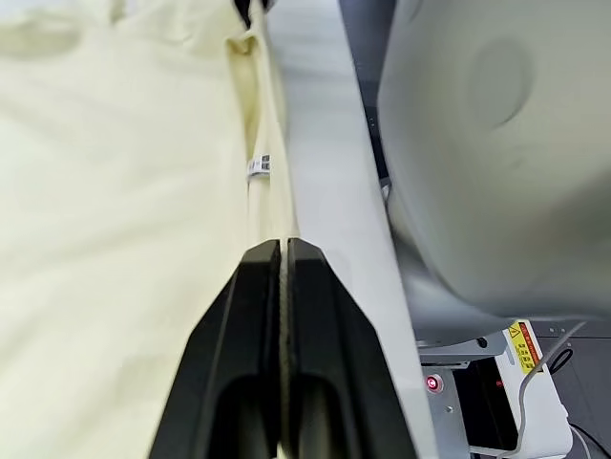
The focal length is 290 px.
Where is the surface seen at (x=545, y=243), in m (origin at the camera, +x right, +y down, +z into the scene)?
(0.071, 0.000, 0.085)

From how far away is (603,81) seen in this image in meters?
0.066

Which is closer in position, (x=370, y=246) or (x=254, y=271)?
(x=254, y=271)

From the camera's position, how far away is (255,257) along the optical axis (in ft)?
0.257

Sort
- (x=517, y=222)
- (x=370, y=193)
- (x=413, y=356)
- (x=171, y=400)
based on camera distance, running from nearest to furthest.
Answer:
(x=171, y=400)
(x=517, y=222)
(x=413, y=356)
(x=370, y=193)

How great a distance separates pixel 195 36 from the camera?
21.9 centimetres

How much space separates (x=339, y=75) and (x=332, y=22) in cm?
9.7

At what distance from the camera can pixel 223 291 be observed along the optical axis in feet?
0.225

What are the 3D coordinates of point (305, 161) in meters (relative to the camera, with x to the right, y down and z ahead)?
(0.001, -0.055, 0.194)

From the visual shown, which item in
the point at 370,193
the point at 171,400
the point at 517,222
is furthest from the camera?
the point at 370,193

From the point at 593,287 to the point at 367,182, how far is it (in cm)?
12.8

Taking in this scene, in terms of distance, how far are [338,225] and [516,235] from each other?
93mm

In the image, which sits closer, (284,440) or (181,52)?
(284,440)

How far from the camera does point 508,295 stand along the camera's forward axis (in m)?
0.102

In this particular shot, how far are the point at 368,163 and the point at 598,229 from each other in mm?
142

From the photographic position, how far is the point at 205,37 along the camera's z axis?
0.218 metres

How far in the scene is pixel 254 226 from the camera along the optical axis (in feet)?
0.487

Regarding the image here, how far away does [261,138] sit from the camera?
6.59 inches

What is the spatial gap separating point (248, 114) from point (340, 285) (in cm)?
15.7

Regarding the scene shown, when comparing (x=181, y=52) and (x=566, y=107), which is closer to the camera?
(x=566, y=107)

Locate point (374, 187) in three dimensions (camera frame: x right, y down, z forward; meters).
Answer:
(0.047, -0.036, 0.190)

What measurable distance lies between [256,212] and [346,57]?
20.9 centimetres

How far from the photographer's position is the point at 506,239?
9.3cm
